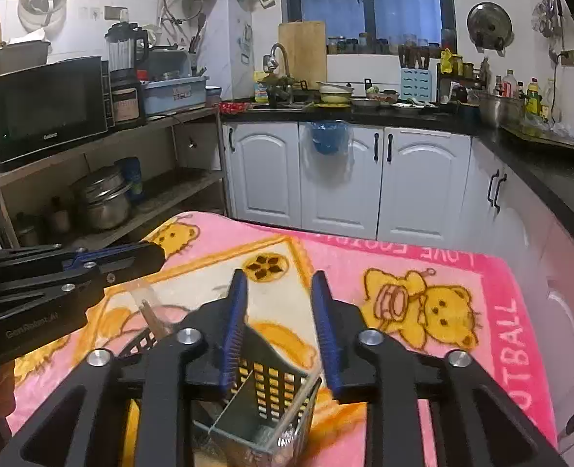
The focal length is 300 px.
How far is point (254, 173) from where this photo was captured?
1.59m

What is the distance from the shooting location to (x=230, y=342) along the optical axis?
0.08m

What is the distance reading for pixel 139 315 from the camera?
1.437ft

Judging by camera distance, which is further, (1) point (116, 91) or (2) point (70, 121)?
(1) point (116, 91)

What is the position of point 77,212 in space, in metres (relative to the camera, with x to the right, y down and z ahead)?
(-0.858, -0.065, 1.002)

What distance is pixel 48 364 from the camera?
1.042 ft

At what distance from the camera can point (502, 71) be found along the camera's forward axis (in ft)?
3.97

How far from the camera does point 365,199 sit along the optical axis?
4.666 feet

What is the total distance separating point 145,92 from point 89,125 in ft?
1.29

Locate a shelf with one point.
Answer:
[107, 159]

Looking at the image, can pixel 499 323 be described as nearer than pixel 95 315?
Yes

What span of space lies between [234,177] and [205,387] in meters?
1.64

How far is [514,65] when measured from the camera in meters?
1.16

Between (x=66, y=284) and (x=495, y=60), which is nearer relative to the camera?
(x=66, y=284)

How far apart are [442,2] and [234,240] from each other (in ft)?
6.20

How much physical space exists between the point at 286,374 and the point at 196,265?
38.5cm

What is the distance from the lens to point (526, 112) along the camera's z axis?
40.05 inches

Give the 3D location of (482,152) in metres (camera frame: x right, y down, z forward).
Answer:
(0.763, -0.294, 0.947)
